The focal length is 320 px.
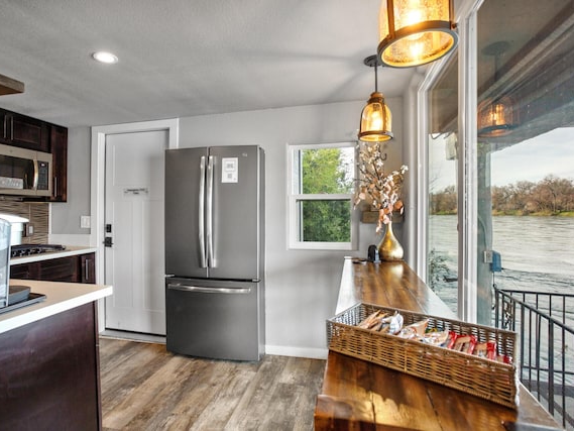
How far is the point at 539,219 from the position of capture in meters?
0.86

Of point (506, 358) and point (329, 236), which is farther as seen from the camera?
point (329, 236)

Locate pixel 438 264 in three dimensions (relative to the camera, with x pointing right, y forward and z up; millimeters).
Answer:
(937, 2033, -306)

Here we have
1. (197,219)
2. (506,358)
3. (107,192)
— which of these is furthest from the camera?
(107,192)

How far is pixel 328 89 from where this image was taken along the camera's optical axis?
261 cm

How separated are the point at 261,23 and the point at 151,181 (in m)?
2.26

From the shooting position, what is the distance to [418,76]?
90.4 inches

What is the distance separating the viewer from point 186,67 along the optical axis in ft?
7.13

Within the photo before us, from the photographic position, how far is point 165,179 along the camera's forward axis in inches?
115

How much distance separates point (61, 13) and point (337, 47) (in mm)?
1455

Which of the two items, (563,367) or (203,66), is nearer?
(563,367)

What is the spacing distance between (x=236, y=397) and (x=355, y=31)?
2469mm

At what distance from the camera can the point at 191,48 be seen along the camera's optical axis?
6.33 feet

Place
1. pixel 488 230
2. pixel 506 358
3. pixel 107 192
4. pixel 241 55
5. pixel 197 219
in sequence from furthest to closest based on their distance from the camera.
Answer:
1. pixel 107 192
2. pixel 197 219
3. pixel 241 55
4. pixel 488 230
5. pixel 506 358

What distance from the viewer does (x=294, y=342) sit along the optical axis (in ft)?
9.87

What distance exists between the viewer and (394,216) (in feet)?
8.95

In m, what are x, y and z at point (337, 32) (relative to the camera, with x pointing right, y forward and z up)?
(0.27, 1.78, 1.00)

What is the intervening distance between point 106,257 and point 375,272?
9.81ft

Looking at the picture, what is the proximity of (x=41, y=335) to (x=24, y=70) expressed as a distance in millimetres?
1919

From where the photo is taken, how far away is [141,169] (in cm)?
345

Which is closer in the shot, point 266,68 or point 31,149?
point 266,68

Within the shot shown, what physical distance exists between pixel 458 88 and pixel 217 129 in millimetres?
2276

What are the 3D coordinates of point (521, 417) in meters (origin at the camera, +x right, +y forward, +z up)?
(0.42, 0.59, -0.36)
